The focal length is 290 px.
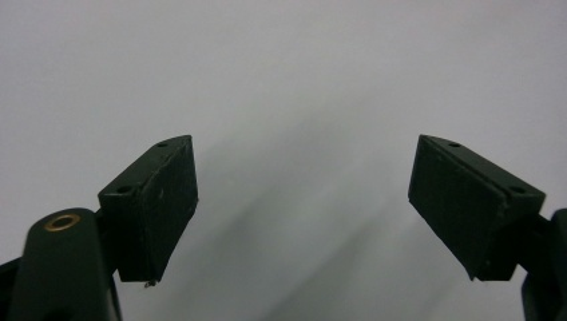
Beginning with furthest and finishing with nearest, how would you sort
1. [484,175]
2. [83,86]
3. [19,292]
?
[83,86] → [484,175] → [19,292]

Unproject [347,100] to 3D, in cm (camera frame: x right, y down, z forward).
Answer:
(3.5, -3.3, 16.0)

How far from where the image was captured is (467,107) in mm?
159

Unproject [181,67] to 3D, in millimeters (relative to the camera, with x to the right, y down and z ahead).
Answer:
(-57, -52, 162)

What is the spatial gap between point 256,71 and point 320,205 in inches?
3.23

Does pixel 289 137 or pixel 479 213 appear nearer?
pixel 479 213

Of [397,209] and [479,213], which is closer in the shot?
[479,213]

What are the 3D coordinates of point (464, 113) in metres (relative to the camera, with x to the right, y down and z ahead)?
(0.099, -0.026, 0.158)

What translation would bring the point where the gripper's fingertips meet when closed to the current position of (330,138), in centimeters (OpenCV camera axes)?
(1.5, -1.4, 4.1)

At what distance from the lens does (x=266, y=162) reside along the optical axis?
0.147m

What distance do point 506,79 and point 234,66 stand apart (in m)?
0.156

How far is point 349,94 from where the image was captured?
16.1 centimetres

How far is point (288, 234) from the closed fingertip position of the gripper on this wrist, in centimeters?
4.3

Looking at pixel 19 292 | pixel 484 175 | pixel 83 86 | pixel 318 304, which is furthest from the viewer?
pixel 83 86

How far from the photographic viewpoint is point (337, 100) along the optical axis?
6.28 inches

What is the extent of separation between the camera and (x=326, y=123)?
15.5 cm

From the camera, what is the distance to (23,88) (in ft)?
0.505

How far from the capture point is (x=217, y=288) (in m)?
0.130

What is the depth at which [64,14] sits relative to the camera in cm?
16.9

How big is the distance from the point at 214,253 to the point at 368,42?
14.5 centimetres

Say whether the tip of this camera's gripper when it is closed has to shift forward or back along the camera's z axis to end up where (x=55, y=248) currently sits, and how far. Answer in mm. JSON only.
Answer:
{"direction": "back", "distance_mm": 52}

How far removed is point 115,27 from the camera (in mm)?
169

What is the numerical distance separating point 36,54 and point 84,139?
0.064 meters

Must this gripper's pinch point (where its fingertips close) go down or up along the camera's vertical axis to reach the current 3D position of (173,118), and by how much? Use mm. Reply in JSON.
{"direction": "up", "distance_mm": 24}

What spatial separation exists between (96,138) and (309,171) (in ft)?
0.357

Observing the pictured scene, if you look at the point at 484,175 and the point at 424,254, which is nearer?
the point at 484,175
